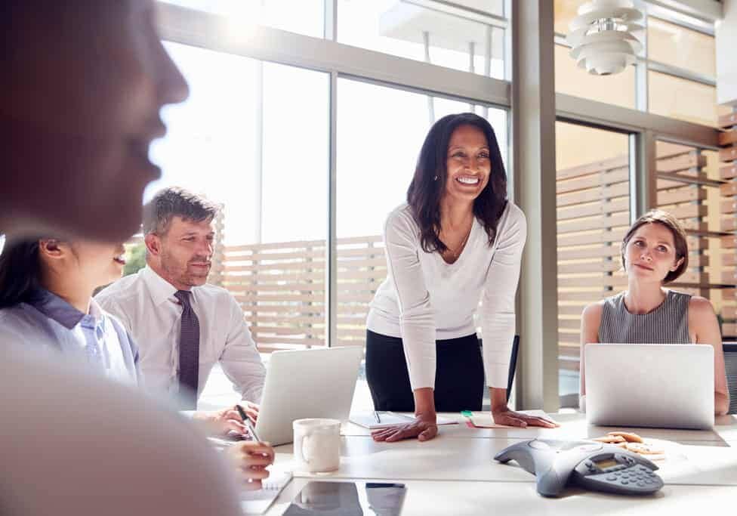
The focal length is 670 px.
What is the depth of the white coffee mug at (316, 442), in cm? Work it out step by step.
Edges: (316, 418), (316, 473)
True size ≈ 10.6 cm
Size in the image = 473 − 418 = 55 px
Distance from the camera = focal length × true size ÷ size in the image = 670 × 10.6 ÷ 55 = 129.1 cm
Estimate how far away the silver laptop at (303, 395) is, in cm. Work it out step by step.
Edges: (261, 395), (354, 394)
True size ≈ 21.1 cm
Size in the image = √((354 − 261)² + (395 − 394)²) = 93 px
Distance from the camera = focal length × true size ÷ size in the image = 670 × 21.1 ÷ 93 = 152.0 cm
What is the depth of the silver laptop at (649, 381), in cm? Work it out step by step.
Edges: (584, 385), (714, 386)
True size ≈ 32.6 cm
Size in the image = √((714 − 584)² + (386 − 385)²) = 130 px
Distance from the camera = focal length × true size ÷ size in the image = 670 × 32.6 ÷ 130 = 168.0 cm
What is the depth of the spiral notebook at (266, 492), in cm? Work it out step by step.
Edges: (243, 509), (292, 474)
True size ≈ 10.6 cm
Size in the image = √((292 − 243)² + (509 − 474)²) = 60 px
Distance from the camera = focal length × true size ÷ size in the image = 670 × 10.6 ÷ 60 = 118.4 cm
